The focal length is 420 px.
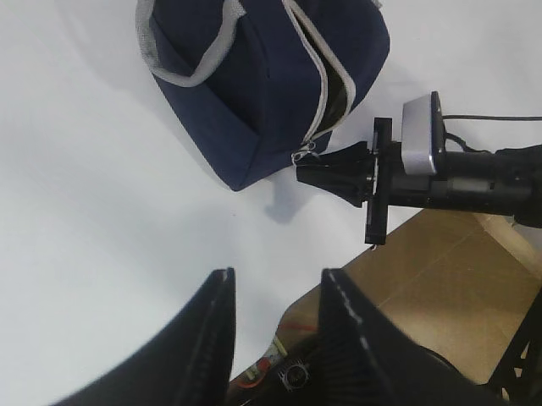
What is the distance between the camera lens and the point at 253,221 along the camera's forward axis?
49.0cm

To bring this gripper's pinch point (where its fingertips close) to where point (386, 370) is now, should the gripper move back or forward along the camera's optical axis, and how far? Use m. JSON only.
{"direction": "back", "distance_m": 0.050}

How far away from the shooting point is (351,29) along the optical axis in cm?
36.7

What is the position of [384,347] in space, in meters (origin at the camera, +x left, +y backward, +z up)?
(-0.021, -0.078, -0.030)

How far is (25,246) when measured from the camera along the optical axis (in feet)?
1.410

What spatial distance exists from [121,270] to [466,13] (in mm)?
651

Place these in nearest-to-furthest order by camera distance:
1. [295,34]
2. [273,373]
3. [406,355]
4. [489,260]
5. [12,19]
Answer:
[406,355]
[295,34]
[12,19]
[273,373]
[489,260]

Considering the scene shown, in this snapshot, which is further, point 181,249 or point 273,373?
point 273,373

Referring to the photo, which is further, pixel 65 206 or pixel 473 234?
pixel 473 234

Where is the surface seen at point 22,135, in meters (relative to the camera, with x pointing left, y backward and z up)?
(0.277, -0.469, 0.060)

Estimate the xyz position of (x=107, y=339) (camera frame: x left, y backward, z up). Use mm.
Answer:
(162, -416, -149)

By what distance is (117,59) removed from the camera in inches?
20.74

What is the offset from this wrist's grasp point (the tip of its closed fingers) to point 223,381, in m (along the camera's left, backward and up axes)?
(0.014, 0.022, -0.010)

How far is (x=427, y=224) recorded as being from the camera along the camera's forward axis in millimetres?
1404

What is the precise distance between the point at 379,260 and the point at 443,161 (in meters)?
1.063

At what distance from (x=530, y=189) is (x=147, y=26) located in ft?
1.155

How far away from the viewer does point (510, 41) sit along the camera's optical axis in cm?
68.4

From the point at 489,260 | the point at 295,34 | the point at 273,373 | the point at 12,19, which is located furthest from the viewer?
the point at 489,260

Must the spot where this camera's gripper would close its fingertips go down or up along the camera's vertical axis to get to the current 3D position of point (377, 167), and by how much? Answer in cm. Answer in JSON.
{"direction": "up", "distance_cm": 5.4}

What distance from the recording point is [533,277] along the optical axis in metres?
1.427

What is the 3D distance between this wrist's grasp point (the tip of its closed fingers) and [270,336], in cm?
35.2

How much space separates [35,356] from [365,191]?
1.128 ft

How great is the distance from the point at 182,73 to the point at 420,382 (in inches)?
14.94

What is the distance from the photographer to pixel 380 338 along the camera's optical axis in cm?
8.1

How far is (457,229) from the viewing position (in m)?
1.423

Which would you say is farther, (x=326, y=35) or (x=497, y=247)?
(x=497, y=247)

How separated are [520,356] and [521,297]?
3.118 feet
